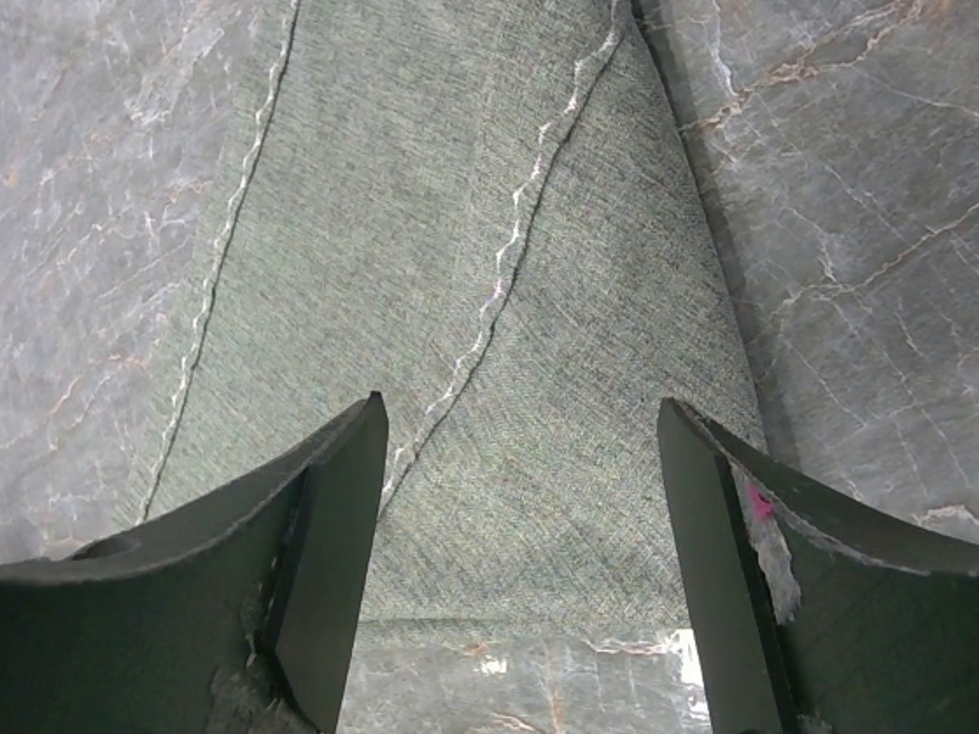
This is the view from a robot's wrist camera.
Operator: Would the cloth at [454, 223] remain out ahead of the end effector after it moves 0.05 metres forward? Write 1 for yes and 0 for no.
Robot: 1
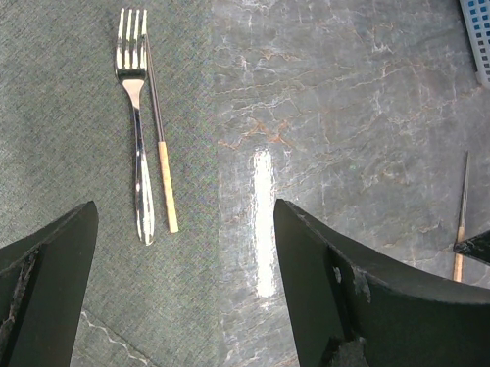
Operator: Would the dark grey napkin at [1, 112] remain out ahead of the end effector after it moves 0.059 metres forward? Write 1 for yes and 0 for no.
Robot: 1
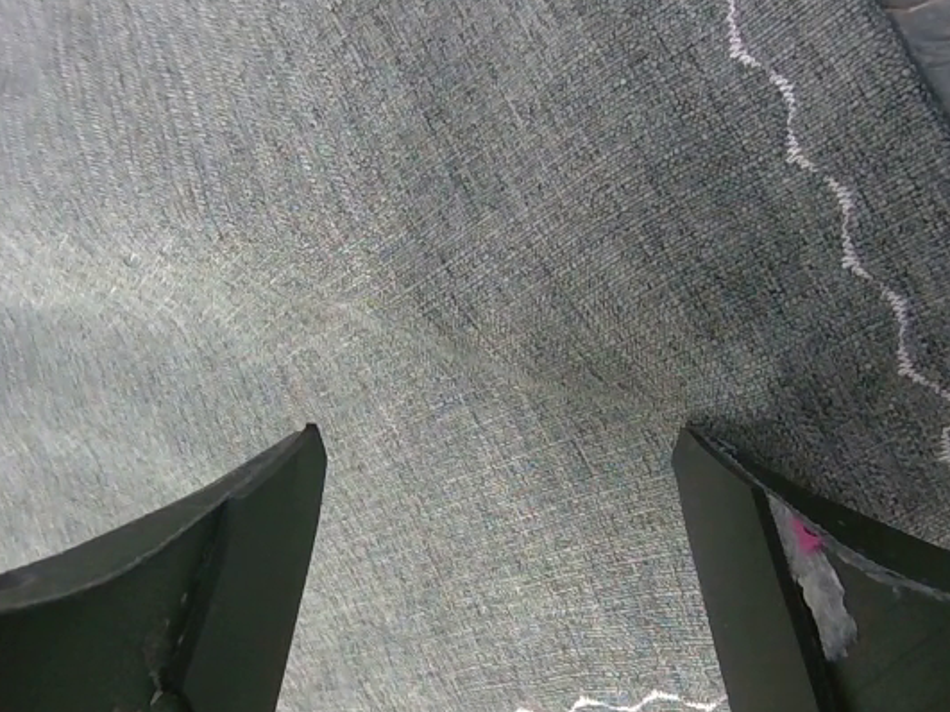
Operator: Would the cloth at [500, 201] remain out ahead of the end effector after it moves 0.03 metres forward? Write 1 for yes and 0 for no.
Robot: 1
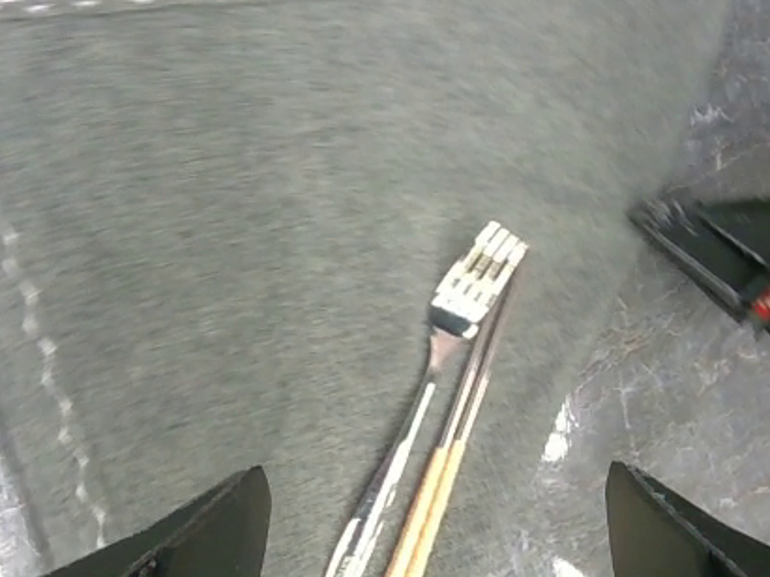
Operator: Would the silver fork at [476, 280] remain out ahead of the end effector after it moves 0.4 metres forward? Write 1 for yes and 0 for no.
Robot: 0
